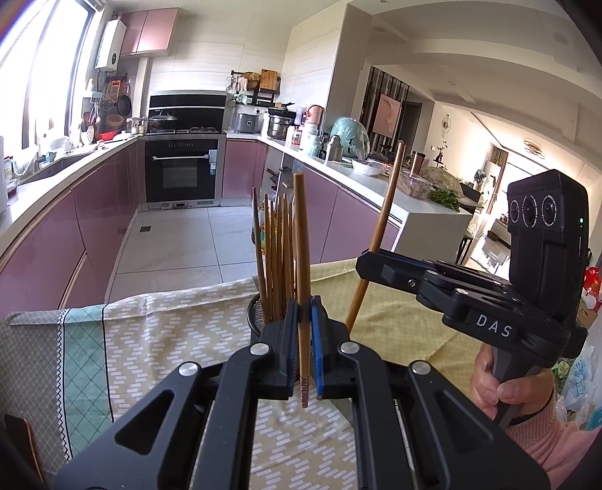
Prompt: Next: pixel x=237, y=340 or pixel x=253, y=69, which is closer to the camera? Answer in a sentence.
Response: Of pixel x=237, y=340 and pixel x=253, y=69, the camera is closer to pixel x=237, y=340.

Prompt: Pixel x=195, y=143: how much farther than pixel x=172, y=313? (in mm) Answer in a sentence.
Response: Along the optical axis, pixel x=195, y=143 is offset behind pixel x=172, y=313 by 1605 millimetres.

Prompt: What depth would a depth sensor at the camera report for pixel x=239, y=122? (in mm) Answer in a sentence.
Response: The photo places pixel x=239, y=122 at a depth of 2130 millimetres.

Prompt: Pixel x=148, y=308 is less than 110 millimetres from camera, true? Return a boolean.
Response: False

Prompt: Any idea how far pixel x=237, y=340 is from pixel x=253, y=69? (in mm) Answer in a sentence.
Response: The 3D distance between pixel x=237, y=340 and pixel x=253, y=69 comes to 2909 millimetres.

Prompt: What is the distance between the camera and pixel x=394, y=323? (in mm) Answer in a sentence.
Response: The depth at pixel x=394, y=323 is 381 millimetres.

